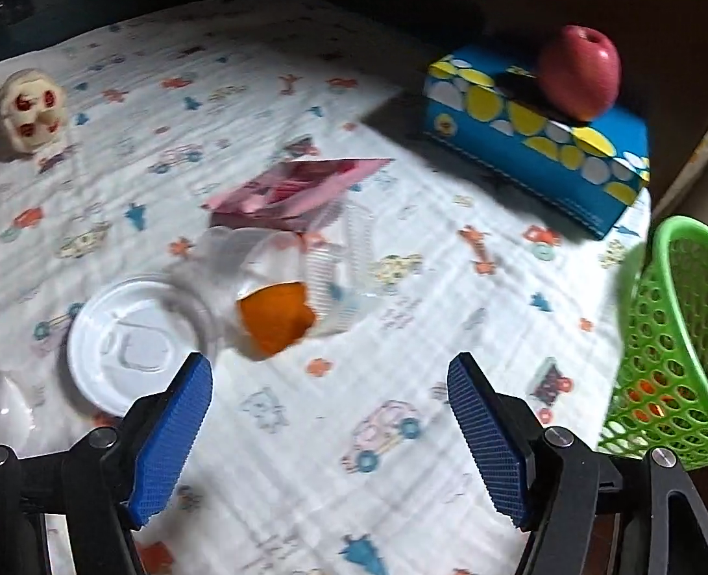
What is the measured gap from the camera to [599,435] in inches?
9.00

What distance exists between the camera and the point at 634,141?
0.299 metres

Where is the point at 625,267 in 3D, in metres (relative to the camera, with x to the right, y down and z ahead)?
(0.257, -0.014, 0.313)

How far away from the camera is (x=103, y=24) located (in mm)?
434

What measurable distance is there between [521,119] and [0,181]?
506mm

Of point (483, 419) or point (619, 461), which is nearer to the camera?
point (619, 461)

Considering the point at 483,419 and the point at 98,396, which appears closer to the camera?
the point at 483,419

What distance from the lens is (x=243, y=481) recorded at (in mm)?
193

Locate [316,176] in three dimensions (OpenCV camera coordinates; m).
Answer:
(-0.025, -0.075, 0.262)

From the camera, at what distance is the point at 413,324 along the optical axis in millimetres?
265

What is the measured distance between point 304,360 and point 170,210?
0.163 meters

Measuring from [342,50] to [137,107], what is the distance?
0.965 feet

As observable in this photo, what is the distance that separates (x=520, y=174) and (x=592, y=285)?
12.5 centimetres

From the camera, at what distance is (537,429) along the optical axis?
82 mm

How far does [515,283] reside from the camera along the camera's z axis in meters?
0.293

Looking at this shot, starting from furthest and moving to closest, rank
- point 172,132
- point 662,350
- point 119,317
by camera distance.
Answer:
point 172,132 → point 662,350 → point 119,317

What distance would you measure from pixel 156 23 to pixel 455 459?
0.679 metres

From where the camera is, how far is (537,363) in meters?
0.256

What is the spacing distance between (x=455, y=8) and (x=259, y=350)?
1.980 ft

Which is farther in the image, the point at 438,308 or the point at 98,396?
the point at 438,308

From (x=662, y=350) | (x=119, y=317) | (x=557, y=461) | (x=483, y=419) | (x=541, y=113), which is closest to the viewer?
(x=557, y=461)

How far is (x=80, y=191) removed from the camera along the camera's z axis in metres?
0.283

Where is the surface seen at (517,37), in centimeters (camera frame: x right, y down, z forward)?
(20.7, -29.9, 38.9)
